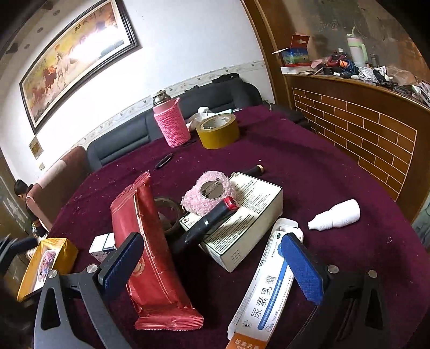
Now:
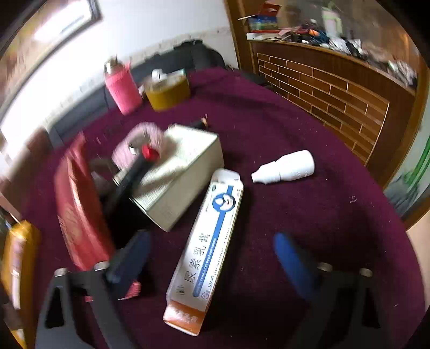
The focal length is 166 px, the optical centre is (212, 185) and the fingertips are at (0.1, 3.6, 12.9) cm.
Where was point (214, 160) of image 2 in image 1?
[277, 209]
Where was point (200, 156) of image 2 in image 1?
[268, 206]
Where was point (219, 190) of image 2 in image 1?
[282, 238]
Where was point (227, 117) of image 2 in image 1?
[280, 163]
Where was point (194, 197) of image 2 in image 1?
[257, 242]
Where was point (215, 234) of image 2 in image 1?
[280, 277]
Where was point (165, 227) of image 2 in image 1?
[230, 269]
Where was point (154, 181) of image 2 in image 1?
[227, 228]
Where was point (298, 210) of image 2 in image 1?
[346, 252]
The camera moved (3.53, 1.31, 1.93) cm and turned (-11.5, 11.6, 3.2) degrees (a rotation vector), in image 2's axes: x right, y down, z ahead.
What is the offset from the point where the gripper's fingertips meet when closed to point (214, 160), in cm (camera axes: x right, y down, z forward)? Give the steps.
Same point in image 1: (277, 209)
Lens distortion: too large to triangulate
Depth by eye ≈ 16.7 cm
Right of the camera = (x - centre x) * depth / focal length = (214 - 212) * 16.7 / 166 = 0.2 cm
Down from the camera = (y - centre y) * depth / focal length = (160 - 185) * 16.7 / 166 = -2.5 cm
Offset = (right, down, depth) - fingertips = (0.2, -2.5, 16.7) - (0.1, 3.6, 12.9) = (0.1, -6.1, 3.8) cm
If I closed now, would that point be between the fingertips? no
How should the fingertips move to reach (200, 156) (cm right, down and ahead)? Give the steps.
Same point in image 1: (268, 206)
Lens distortion: too large to triangulate
Depth by eye ≈ 15.2 cm
Right of the camera = (x - centre x) * depth / focal length = (200 - 212) * 15.2 / 166 = -1.1 cm
Down from the camera = (y - centre y) * depth / focal length = (156 - 185) * 15.2 / 166 = -2.7 cm
Offset = (right, down, depth) - fingertips = (-1.1, -2.7, 15.2) - (0.1, 3.6, 12.9) = (-1.2, -6.3, 2.3) cm
If I closed now, would that point be between the fingertips? no
